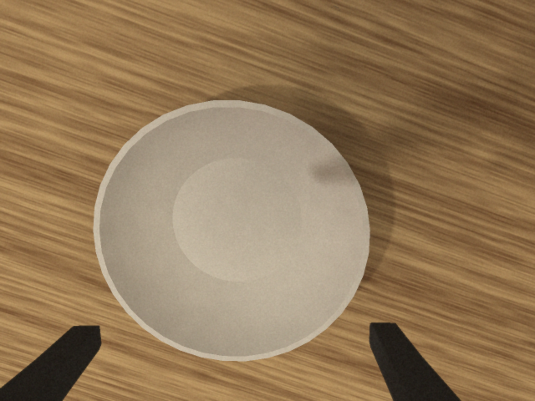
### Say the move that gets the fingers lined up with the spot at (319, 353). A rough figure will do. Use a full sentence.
The sideways and vertical offset from the gripper's axis to the spot at (319, 353) is 4 cm right and 9 cm down.

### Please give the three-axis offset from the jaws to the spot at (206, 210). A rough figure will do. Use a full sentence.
The fingertips will meet the spot at (206, 210) after a gripper-frame move of 3 cm left, 0 cm up and 13 cm forward.

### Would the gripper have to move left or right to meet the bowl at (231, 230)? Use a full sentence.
To center on the bowl, the arm must translate left.

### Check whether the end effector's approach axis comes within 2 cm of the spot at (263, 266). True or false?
false

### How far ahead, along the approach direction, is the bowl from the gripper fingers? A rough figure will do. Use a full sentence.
The approach depth from the fingertips to the bowl is about 13 cm.

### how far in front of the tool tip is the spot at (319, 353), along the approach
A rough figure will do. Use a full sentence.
The approach depth from the fingertips to the spot at (319, 353) is about 14 cm.

